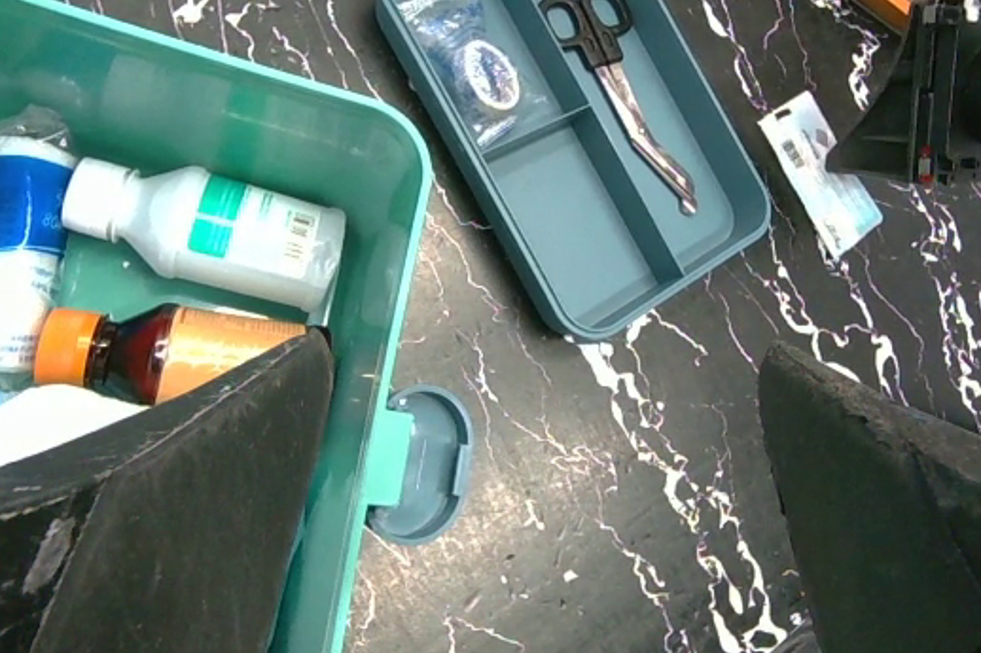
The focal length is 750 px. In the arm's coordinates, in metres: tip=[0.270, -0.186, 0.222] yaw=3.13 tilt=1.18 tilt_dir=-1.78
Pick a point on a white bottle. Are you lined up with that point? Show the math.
White bottle: at (203, 228)
Going straight down, the gripper lands at: (409, 394)
Gap right in the picture ≈ -0.066 m
Gap up in the picture ≈ 0.064 m
Picture right, in the arm's axes = (cos(yaw), sin(yaw)) = (cos(3.13), sin(3.13)) = (-1.000, 0.012)
Picture up, in the arm's axes = (-sin(yaw), cos(yaw)) = (-0.012, -1.000)
Move = gap right · picture right + gap up · picture up = -0.066 · (-1.000, 0.012) + 0.064 · (-0.012, -1.000) = (0.065, -0.065) m
New position = tip + move = (0.270, -0.186) + (0.065, -0.065) = (0.335, -0.251) m
Distance to move = √(0.065² + (-0.065)²) = 0.092 m
Lined up (within 0.02 m)? 0.092 ≥ 0.02, so no
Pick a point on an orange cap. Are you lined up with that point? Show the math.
Orange cap: at (67, 334)
Going straight down, the gripper lands at: (409, 394)
Gap right in the picture ≈ -0.104 m
Gap up in the picture ≈ 0.022 m
Picture right, in the arm's axes = (cos(yaw), sin(yaw)) = (cos(3.13), sin(3.13)) = (-1.000, 0.012)
Picture up, in the arm's axes = (-sin(yaw), cos(yaw)) = (-0.012, -1.000)
Move = gap right · picture right + gap up · picture up = -0.104 · (-1.000, 0.012) + 0.022 · (-0.012, -1.000) = (0.104, -0.023) m
New position = tip + move = (0.270, -0.186) + (0.104, -0.023) = (0.374, -0.209) m
Distance to move = √(0.104² + (-0.023)²) = 0.107 m
Lined up (within 0.02 m)? 0.107 ≥ 0.02, so no
